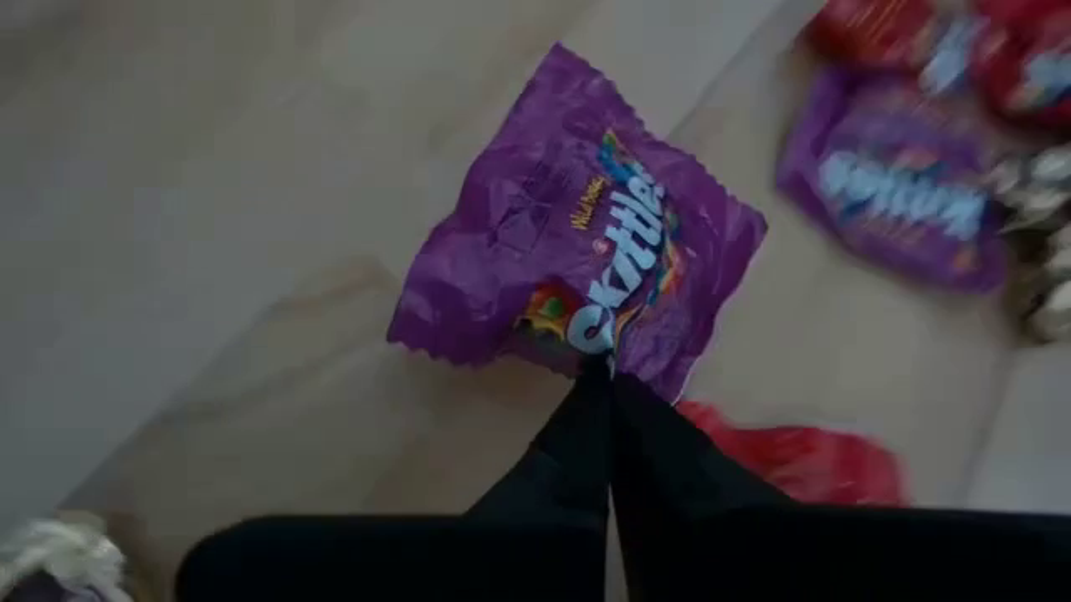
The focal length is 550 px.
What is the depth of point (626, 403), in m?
0.09
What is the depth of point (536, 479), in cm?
6.5
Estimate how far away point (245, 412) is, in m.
0.12
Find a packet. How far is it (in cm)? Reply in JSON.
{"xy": [578, 251], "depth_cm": 9.9}
